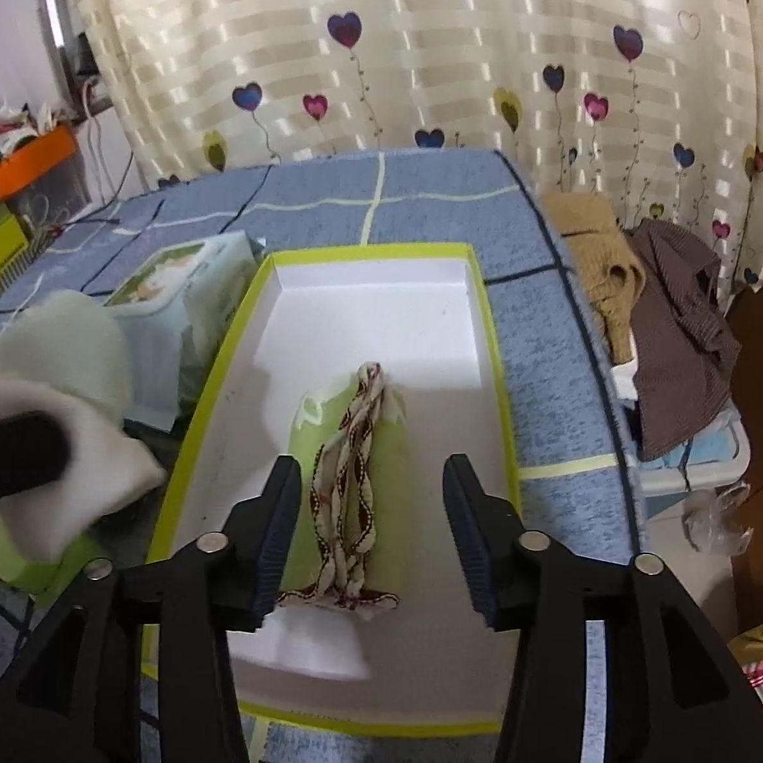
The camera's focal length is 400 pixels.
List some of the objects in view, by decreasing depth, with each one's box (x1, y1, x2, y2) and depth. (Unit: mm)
- brown garment: [628, 219, 740, 461], 481 mm
- brown garment: [542, 193, 645, 364], 392 mm

